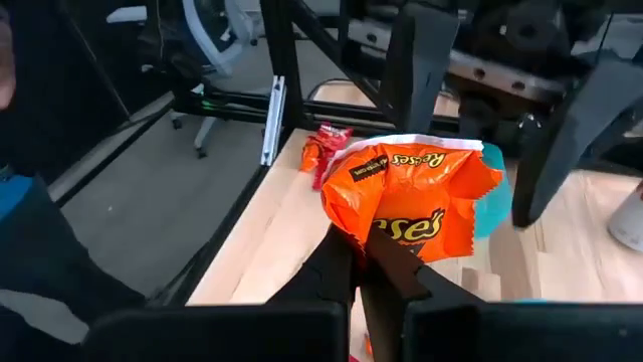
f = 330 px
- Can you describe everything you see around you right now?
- An open-looking, crinkled orange Reese's packet is held at the tips of my dark gripper, above a light wooden tabletop. Behind it are red and orange wrappers, a teal object and another set of black gripper fingers. A black metal frame stands around the table, with a grey floor, part of a chair and part of a person off to the left.
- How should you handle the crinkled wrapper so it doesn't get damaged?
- Grip it gently, without crushing it.
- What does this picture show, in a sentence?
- A dark gripper holds a crinkled orange Reese's packet over a light wooden table with other wrappers on it.
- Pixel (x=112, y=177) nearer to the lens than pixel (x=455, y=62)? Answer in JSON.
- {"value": false}
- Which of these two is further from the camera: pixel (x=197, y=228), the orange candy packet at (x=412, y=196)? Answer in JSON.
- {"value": "pixel (x=197, y=228)"}
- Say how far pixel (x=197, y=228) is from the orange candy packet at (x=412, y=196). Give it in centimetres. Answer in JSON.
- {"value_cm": 160.8}
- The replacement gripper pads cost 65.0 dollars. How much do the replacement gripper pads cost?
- 65.0 dollars
